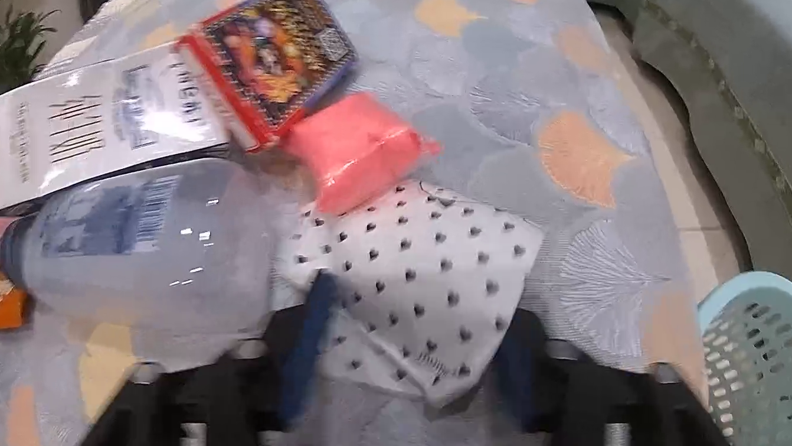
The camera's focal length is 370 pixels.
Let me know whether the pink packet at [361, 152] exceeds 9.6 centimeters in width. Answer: No
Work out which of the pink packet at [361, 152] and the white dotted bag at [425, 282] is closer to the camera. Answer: The white dotted bag
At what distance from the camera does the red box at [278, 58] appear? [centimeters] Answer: 15 centimeters
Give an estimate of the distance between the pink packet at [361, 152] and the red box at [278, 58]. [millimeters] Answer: 63 millimeters
